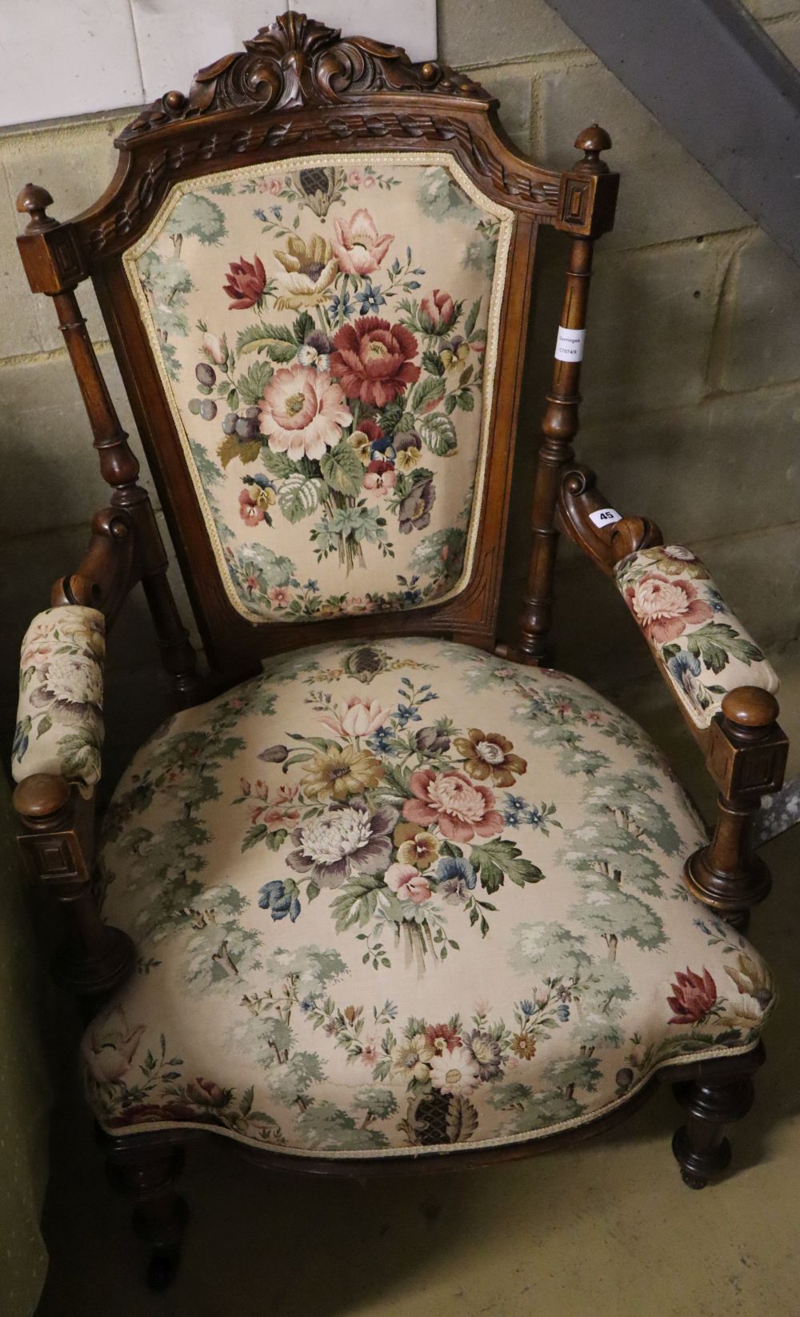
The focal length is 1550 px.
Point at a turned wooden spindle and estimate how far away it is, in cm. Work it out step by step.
Location: (557, 428)
Edge pixels: (530, 662), (596, 128)
Span in the image = √((596 − 530)² + (662 − 128)²) = 538 px
Physical span ≈ 56.0 cm
Distance = focal length × physical span ÷ span in the image = 1550 × 56.0 ÷ 538 = 161.3 cm
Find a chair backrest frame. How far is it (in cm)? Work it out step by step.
Location: (289, 124)
Edge pixels: (304, 640), (320, 24)
Span in the image = √((320 − 304)² + (640 − 24)²) = 616 px
Physical span ≈ 58.3 cm
Distance = focal length × physical span ÷ span in the image = 1550 × 58.3 ÷ 616 = 146.7 cm
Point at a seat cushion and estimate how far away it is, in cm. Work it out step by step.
Location: (404, 913)
Edge pixels: (110, 918), (730, 929)
Span in the image = √((730 − 110)² + (929 − 918)²) = 620 px
Physical span ≈ 54.6 cm
Distance = focal length × physical span ÷ span in the image = 1550 × 54.6 ÷ 620 = 136.5 cm
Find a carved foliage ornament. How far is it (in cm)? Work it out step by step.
Location: (300, 74)
Edge pixels: (130, 124), (482, 87)
Span in the image = √((482 − 130)² + (124 − 87)²) = 354 px
Physical span ≈ 33.1 cm
Distance = focal length × physical span ÷ span in the image = 1550 × 33.1 ÷ 354 = 144.9 cm
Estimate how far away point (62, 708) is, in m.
1.319
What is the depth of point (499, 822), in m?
1.413
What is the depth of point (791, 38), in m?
1.709
